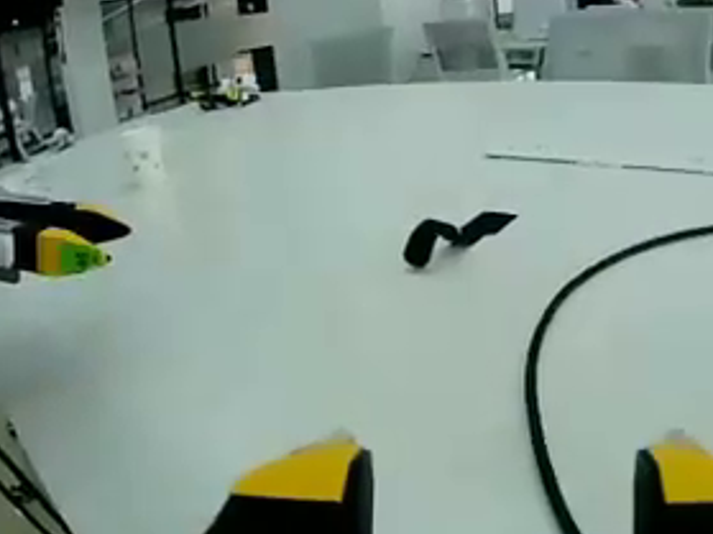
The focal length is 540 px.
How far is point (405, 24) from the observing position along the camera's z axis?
2.942 meters

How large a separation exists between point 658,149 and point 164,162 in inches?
32.50

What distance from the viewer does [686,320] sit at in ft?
0.871

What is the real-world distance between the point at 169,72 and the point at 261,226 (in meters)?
6.821

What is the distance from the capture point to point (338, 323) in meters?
0.348

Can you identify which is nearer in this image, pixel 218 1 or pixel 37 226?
pixel 37 226

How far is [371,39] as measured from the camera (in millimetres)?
2887

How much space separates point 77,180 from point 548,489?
1022 millimetres

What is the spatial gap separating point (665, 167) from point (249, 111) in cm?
113.0

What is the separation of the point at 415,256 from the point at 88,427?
0.846 ft

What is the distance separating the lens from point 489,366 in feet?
0.912

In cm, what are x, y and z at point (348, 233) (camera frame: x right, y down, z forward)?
(-0.7, -2.9, 48.4)

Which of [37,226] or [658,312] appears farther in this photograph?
[37,226]

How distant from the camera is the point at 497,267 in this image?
0.376 metres

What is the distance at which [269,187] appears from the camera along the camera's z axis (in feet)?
2.195

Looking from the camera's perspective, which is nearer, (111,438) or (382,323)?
(111,438)

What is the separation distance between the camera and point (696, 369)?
0.750 feet

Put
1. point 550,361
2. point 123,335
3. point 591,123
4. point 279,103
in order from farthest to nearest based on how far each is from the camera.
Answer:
point 279,103, point 591,123, point 123,335, point 550,361

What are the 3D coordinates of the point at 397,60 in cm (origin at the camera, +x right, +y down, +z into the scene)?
(20.5, -118.2, 293.2)

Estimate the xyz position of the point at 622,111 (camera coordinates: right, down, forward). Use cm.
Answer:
(41.9, -24.6, 75.5)

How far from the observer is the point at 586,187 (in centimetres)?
48.4

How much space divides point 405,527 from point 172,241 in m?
0.429

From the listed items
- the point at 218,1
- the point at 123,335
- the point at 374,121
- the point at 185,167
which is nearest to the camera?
the point at 123,335
